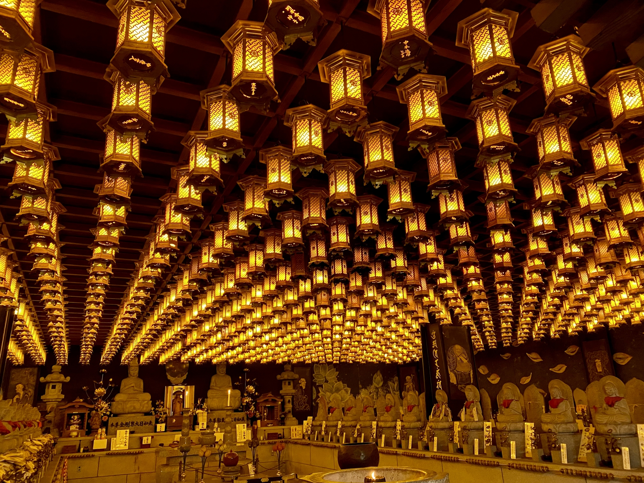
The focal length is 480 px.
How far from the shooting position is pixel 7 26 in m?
2.91

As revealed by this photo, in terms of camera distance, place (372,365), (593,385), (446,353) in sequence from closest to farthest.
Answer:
(593,385), (446,353), (372,365)

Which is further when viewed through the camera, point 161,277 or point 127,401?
point 127,401

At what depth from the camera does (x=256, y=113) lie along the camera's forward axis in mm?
5809

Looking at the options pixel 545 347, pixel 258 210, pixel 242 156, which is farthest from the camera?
pixel 545 347

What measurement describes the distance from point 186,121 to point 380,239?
149 inches

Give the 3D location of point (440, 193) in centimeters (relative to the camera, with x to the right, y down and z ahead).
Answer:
(144, -58, 580)

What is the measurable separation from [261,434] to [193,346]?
5.59 m

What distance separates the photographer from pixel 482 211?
9258 millimetres

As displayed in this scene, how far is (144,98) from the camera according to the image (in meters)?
3.96

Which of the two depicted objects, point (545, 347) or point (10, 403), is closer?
point (10, 403)

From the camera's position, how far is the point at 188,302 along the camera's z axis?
12.9 metres

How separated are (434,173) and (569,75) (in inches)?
68.1

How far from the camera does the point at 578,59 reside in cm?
418

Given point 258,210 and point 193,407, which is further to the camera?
point 193,407

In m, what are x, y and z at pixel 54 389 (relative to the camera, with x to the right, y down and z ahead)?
(-13.93, 7.70, 25.05)

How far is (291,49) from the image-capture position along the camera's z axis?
5.01 metres

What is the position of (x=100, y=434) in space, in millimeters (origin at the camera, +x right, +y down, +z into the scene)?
(-7864, 6842, 17031)

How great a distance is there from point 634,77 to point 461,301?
406 inches

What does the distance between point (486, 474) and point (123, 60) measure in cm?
816

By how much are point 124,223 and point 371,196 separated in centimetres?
337

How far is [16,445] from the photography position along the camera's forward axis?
674 cm

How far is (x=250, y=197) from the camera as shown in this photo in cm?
603
